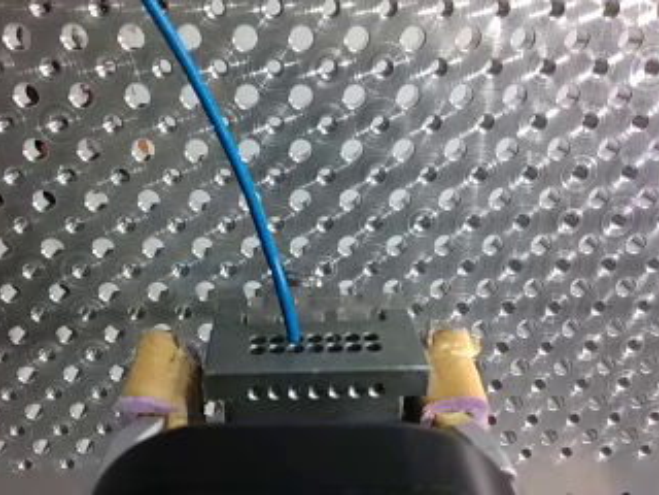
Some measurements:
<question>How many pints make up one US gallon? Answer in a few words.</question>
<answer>eight pints</answer>
<question>Looking at this photo, what's the depth of pixel column 657, row 417? Round it.</question>
<answer>~30 cm</answer>
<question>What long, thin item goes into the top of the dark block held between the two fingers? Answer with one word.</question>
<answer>wire</answer>
<question>Guess how far the dark connector near column 342, row 366 is from the lens. Round it.</question>
<answer>~12 cm</answer>
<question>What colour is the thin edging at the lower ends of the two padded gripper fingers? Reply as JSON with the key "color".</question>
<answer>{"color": "purple"}</answer>
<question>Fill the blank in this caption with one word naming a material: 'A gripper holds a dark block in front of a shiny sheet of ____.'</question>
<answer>metal</answer>
